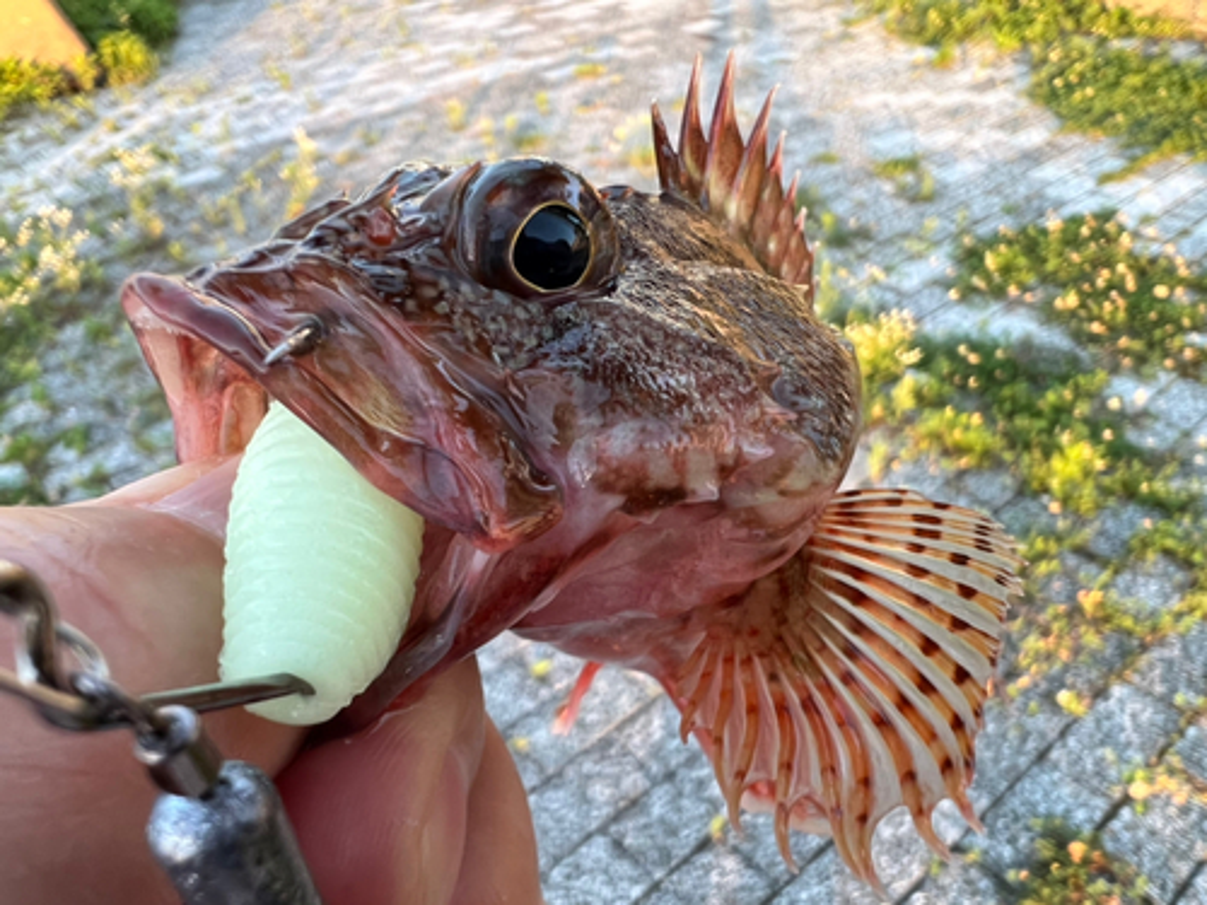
Estimate the white soft plastic lure at pixel [312, 570]'s real width, not how big it looks in the image.

1.5cm

How far does the camera sit from the white soft plastic lure at pixel [312, 570]?

10.1cm

